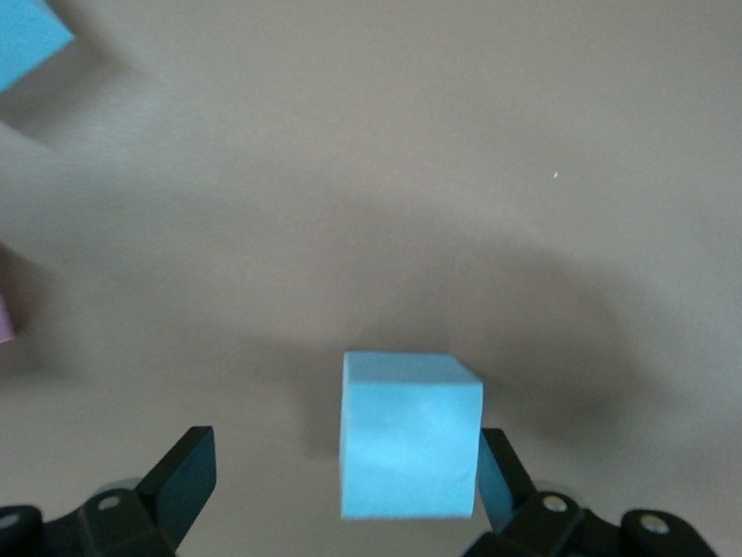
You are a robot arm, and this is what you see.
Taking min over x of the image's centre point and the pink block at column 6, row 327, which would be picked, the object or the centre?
the object
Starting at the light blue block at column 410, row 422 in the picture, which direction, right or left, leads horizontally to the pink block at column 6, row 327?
left
